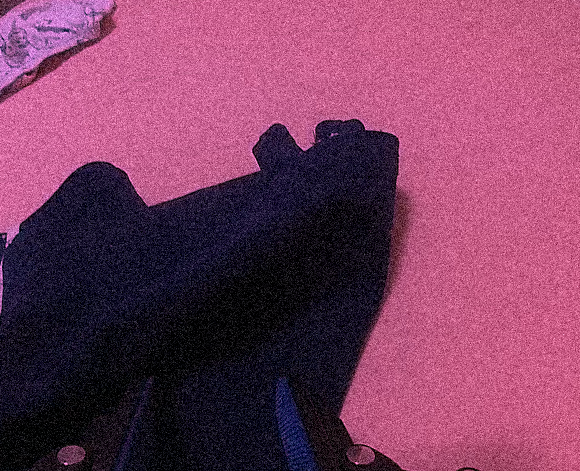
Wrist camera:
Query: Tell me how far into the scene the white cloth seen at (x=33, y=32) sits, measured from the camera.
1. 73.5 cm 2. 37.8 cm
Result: 2
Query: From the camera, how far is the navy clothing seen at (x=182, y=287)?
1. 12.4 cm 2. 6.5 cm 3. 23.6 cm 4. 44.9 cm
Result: 1
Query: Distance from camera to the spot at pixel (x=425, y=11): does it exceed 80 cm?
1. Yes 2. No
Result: 2
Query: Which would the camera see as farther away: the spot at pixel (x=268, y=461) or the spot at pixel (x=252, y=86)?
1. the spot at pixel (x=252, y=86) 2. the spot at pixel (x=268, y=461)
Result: 1
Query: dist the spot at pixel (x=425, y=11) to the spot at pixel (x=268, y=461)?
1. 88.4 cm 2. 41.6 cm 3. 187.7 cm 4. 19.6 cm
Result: 2
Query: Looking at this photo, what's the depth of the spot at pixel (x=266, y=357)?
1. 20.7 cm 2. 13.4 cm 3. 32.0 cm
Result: 2
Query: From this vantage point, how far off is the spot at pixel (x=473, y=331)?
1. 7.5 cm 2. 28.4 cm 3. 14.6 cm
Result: 3
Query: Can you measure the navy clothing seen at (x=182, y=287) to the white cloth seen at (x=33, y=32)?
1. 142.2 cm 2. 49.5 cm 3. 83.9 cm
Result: 2
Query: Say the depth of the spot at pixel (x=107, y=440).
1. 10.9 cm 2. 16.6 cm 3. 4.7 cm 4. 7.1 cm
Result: 4
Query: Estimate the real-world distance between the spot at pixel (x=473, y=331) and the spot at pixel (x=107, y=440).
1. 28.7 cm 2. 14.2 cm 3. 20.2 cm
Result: 2
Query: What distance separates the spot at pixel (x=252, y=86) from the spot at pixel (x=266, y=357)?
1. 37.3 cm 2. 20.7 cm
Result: 2
